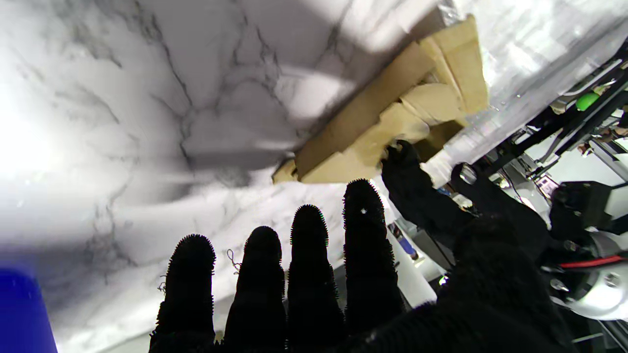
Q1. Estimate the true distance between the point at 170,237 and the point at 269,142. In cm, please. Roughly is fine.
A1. 11

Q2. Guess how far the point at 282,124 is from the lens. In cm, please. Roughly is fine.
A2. 16

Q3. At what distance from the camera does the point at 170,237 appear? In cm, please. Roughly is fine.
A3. 20

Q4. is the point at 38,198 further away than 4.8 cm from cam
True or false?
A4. True

